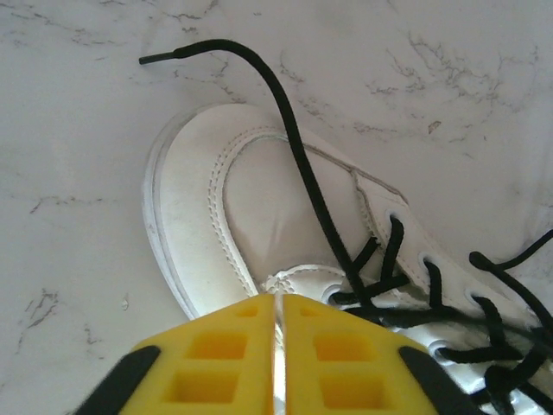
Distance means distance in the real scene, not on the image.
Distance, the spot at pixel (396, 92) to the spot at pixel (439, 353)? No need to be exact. 156 mm
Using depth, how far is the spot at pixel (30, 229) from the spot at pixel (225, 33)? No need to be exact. 123 mm
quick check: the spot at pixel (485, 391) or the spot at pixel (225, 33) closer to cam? the spot at pixel (485, 391)
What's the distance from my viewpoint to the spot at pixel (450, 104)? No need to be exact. 226 mm
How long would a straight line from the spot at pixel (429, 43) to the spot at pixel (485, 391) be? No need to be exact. 213 mm
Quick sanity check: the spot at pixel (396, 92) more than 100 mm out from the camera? yes
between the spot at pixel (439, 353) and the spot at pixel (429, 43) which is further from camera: the spot at pixel (429, 43)
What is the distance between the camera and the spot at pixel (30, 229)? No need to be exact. 122 mm
